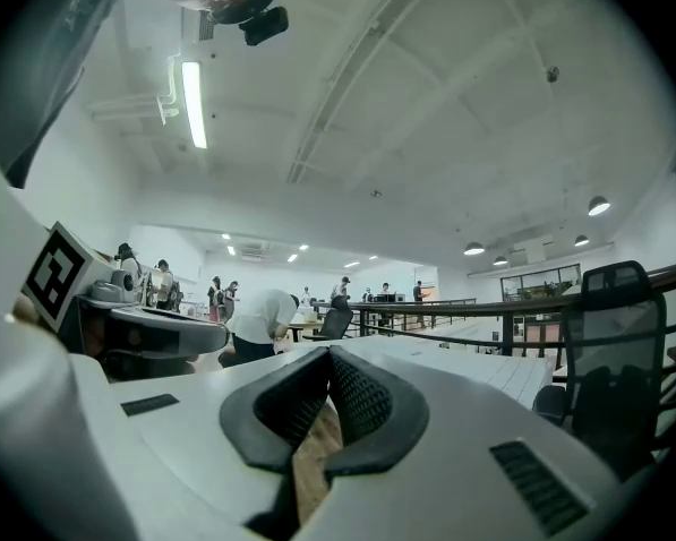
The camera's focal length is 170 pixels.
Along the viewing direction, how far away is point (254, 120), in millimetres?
1828 millimetres

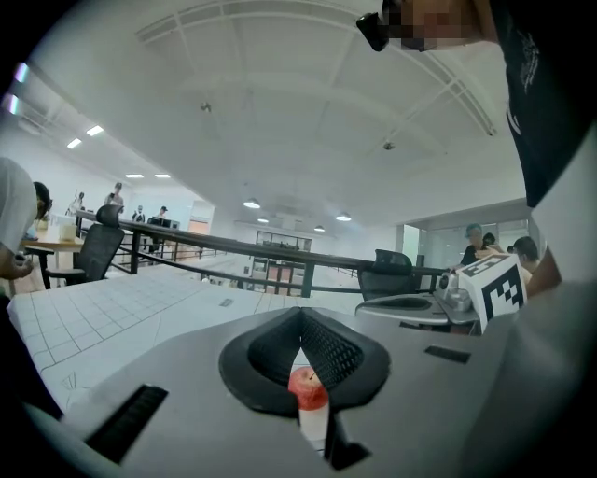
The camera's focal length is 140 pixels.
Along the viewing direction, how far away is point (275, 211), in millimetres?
5887 millimetres

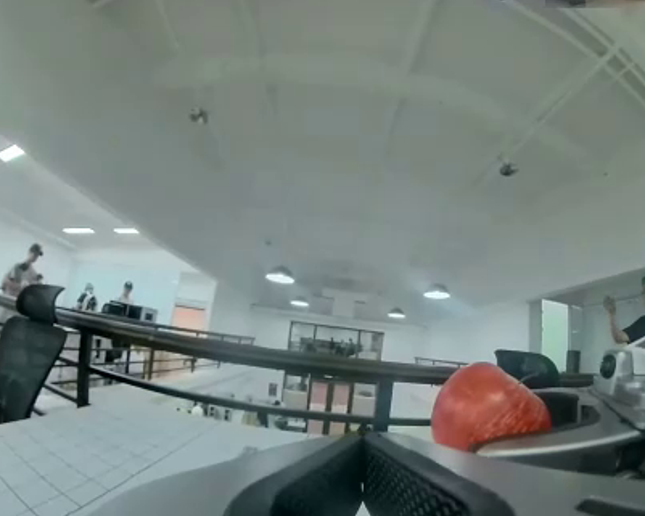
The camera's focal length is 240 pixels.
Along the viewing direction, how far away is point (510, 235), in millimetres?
3665 millimetres

